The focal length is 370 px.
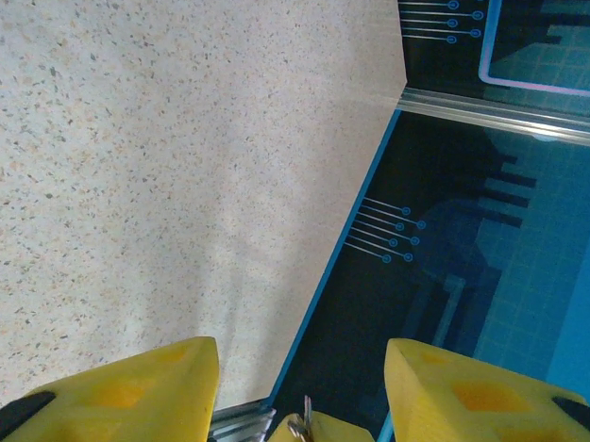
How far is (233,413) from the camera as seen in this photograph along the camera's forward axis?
58.1 centimetres

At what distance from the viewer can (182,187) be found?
32.6cm

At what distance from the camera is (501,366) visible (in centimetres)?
62.6

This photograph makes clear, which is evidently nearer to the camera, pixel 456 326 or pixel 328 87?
pixel 328 87

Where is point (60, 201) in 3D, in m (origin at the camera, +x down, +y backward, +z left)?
(-0.013, -0.237, 0.152)

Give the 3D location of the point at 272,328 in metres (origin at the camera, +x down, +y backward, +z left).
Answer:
(0.173, -0.590, 0.036)

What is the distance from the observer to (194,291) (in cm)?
38.8

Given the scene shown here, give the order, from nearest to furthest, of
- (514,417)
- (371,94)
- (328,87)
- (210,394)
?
(514,417)
(210,394)
(328,87)
(371,94)

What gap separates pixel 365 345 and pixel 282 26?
1.889 ft

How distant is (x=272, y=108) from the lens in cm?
40.3

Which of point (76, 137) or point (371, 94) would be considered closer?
point (76, 137)

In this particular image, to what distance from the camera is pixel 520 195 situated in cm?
70.7

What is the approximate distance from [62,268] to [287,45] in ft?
0.989

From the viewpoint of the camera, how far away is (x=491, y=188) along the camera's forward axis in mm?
731

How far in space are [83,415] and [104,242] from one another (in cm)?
24.4

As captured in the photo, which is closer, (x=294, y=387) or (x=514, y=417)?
(x=514, y=417)

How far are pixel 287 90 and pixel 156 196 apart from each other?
20.1cm

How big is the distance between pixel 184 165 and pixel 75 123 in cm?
10.0

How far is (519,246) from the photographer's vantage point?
2.225ft

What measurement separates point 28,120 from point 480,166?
2.512 ft

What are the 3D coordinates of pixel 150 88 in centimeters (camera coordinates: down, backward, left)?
(-9.7, -26.7, 10.6)

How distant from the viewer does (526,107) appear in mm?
726

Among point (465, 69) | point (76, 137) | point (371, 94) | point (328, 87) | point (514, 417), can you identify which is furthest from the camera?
point (465, 69)
